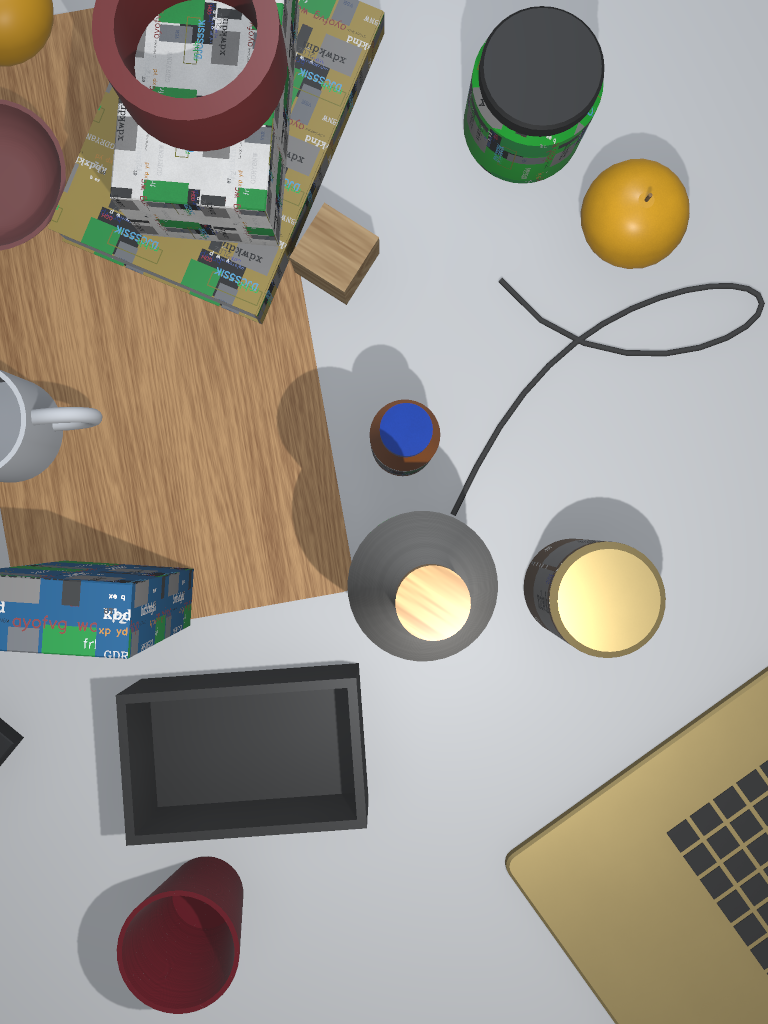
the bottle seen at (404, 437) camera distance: 610 mm
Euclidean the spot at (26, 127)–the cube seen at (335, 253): 227 mm
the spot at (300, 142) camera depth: 700 mm
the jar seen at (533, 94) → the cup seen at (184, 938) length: 572 mm
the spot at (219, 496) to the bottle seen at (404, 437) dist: 175 mm
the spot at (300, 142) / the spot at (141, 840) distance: 452 mm
